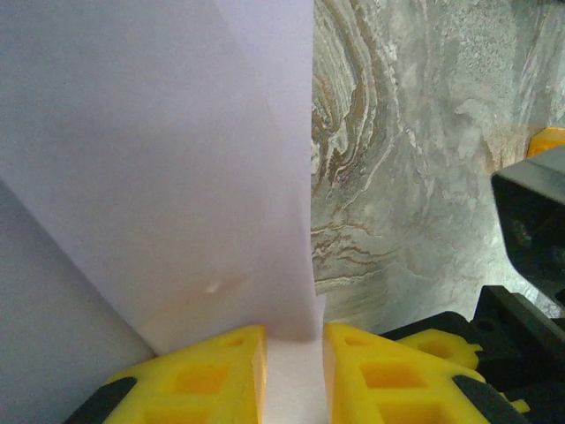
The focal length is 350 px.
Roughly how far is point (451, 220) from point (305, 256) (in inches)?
4.33

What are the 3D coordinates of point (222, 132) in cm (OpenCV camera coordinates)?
(-1.2, -1.6, 6.8)

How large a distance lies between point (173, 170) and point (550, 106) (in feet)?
0.959

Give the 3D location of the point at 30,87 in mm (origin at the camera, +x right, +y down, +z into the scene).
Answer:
(-35, -17, 47)

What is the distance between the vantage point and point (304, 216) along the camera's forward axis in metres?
0.091

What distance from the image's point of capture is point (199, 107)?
0.063 m

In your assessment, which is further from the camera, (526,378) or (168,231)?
(526,378)

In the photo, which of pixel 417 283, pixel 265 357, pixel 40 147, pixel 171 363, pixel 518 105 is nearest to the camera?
pixel 40 147

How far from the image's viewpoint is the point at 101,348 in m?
0.064

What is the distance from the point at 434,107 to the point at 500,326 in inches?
3.46

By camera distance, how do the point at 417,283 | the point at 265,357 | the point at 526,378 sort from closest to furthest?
the point at 265,357, the point at 526,378, the point at 417,283

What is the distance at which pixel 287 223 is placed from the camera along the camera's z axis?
0.087 meters

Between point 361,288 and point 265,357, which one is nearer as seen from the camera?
point 265,357

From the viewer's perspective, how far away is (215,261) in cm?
7.5

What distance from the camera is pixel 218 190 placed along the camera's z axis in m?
0.071

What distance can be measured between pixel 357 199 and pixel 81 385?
8.4 cm

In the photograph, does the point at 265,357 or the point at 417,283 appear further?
the point at 417,283

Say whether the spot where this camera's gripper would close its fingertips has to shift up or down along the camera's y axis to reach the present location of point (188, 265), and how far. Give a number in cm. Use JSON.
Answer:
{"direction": "up", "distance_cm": 2.4}

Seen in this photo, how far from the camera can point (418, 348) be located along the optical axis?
5.07 inches

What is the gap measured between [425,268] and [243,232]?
4.69 inches

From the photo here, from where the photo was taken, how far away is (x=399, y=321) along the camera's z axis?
164 millimetres

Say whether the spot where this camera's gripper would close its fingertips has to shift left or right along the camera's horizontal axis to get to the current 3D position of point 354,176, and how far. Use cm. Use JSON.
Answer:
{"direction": "right", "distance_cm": 1.9}

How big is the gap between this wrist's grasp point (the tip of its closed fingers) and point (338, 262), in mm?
31

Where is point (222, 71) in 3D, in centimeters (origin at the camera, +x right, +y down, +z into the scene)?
(-1.2, -2.6, 6.4)

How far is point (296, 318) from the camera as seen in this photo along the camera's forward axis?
10.1 cm

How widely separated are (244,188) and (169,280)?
2.4 cm

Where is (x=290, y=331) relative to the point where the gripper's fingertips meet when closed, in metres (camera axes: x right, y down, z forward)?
(0.000, 0.000, 0.008)
